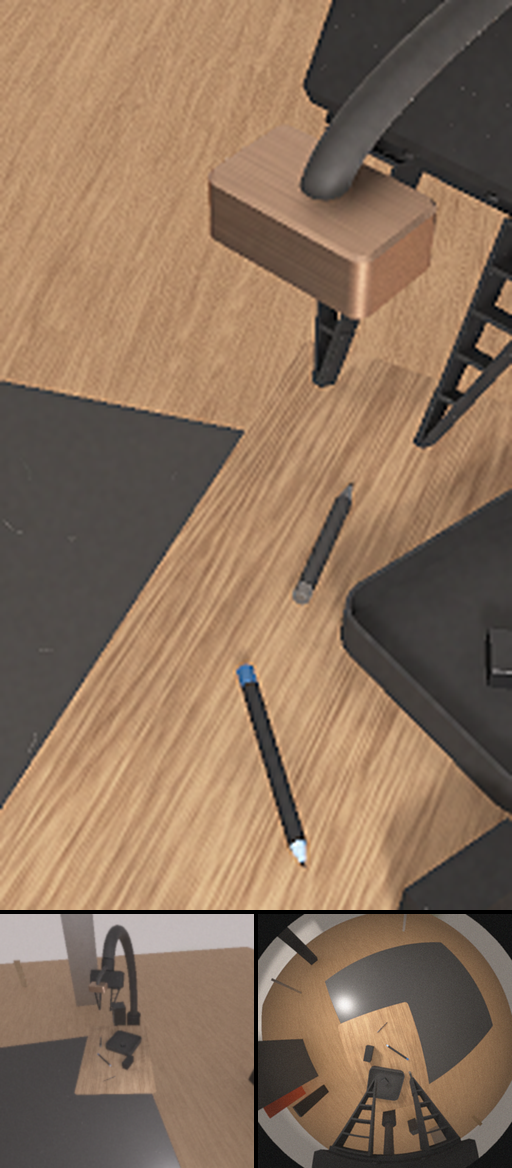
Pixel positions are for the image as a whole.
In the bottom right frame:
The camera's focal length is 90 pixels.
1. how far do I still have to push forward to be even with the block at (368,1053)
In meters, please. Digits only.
0.227
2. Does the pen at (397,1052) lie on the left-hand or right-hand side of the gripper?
right
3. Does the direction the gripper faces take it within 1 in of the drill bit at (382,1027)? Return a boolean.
false
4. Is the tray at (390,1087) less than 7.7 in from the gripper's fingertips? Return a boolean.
false
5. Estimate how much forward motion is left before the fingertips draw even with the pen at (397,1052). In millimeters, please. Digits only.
248
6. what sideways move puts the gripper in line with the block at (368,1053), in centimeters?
left by 7.7
